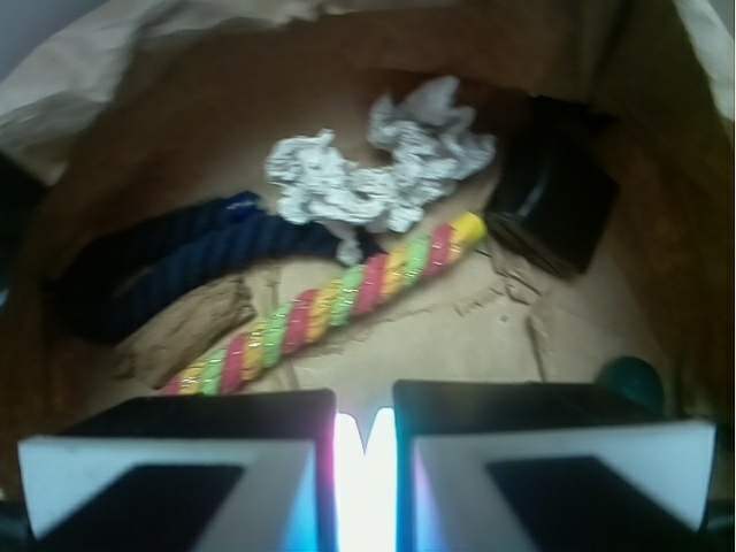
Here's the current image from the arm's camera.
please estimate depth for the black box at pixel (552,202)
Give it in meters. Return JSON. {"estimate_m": 0.141}
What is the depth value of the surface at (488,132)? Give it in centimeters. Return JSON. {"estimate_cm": 15.2}
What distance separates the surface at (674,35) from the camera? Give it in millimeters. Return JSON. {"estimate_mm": 77}
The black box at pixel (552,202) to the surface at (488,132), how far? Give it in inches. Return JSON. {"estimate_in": 1.5}
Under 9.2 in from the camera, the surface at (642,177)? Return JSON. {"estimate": true}
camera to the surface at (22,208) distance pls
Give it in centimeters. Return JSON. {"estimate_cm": 9.2}
